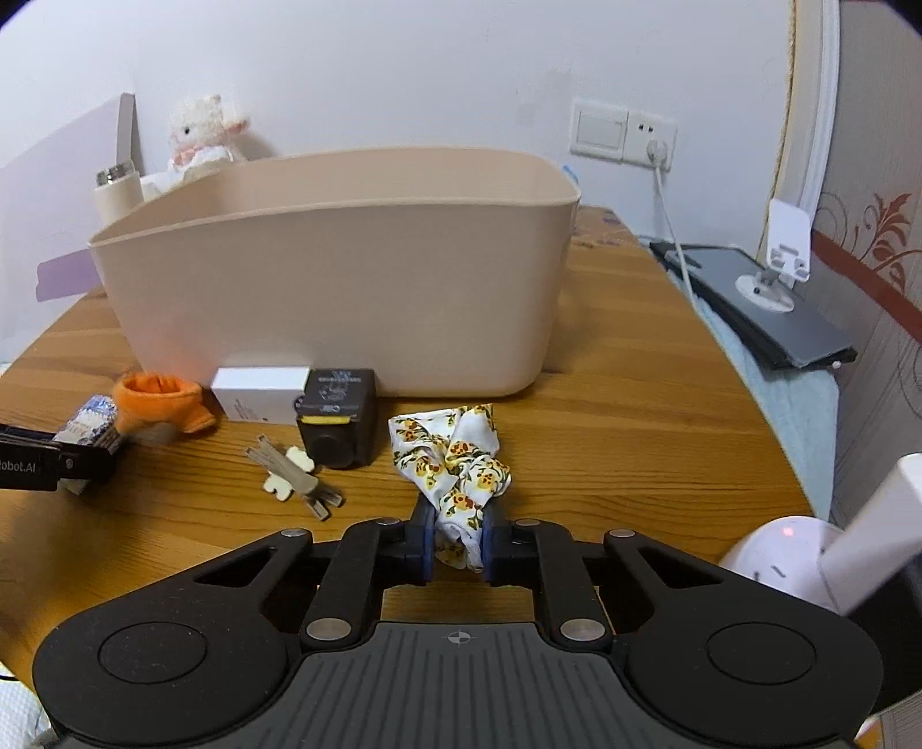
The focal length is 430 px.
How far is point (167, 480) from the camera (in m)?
0.198
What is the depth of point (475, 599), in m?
0.162
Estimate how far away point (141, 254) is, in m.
0.170
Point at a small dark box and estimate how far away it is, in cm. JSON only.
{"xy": [334, 409], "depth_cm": 19.8}
